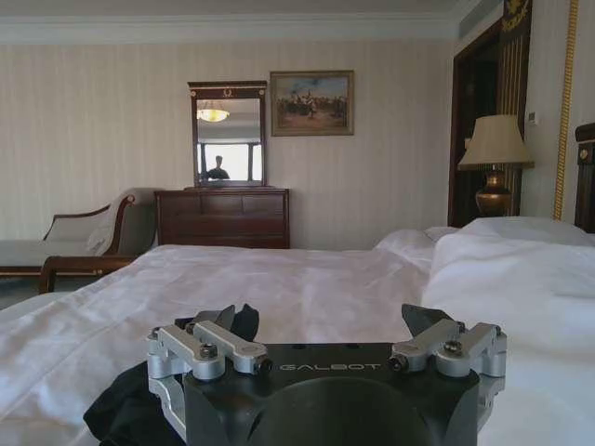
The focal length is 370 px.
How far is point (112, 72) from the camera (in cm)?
345.5
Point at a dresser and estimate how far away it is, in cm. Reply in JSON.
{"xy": [244, 217], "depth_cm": 311.9}
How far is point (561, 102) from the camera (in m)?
2.00
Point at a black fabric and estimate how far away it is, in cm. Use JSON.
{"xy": [125, 417], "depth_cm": 39.8}
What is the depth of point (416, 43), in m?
3.42
